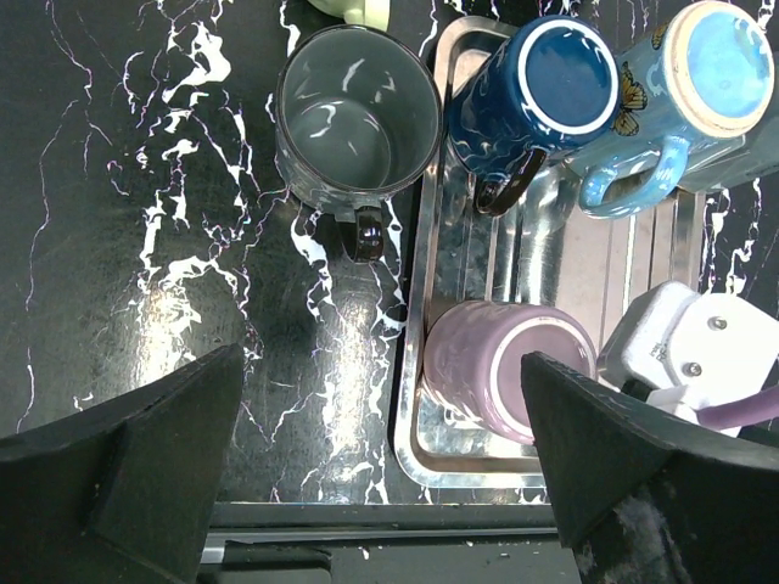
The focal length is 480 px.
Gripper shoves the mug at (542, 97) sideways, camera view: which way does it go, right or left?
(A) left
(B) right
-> B
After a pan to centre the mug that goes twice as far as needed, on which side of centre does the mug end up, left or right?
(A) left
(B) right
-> A
